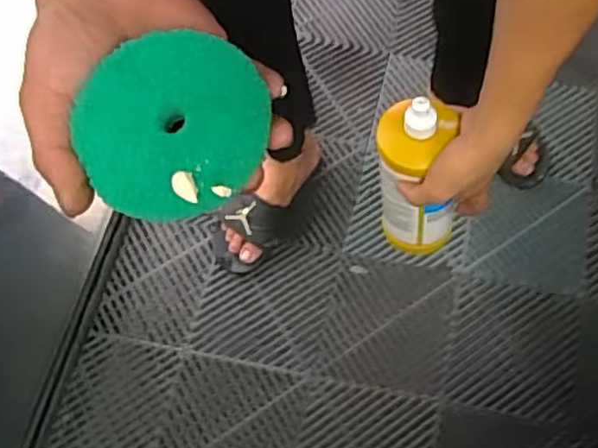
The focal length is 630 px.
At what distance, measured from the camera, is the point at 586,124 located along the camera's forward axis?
1.035 metres

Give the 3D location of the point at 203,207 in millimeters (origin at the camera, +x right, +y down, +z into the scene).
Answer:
(-44, -9, 319)

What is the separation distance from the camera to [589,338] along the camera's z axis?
3.061 ft

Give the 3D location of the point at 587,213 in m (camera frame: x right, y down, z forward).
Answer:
(0.482, -0.016, 0.986)

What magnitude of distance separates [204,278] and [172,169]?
73.7 centimetres

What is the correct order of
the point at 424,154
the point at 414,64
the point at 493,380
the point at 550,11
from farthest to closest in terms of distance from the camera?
the point at 414,64, the point at 493,380, the point at 424,154, the point at 550,11

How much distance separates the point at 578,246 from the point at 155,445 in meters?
0.709

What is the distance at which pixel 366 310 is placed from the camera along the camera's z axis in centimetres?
99.8

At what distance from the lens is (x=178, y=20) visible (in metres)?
0.353

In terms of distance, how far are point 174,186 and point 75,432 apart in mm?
790

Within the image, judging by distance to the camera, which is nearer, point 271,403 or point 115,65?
point 115,65

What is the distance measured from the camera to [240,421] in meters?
0.965

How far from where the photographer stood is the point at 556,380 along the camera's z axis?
3.022 ft

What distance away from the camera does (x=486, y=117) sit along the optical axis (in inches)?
19.32

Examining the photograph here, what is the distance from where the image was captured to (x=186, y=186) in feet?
1.035

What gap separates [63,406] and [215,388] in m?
0.214

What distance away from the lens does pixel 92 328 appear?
1.037 m

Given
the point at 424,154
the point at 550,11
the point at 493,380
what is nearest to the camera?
the point at 550,11

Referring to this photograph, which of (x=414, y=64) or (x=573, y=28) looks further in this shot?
(x=414, y=64)

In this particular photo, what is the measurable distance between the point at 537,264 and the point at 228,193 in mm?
782

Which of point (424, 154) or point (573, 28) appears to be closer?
point (573, 28)

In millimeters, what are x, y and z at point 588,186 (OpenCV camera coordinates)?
(487, -63, 991)

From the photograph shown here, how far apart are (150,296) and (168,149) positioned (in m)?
0.759
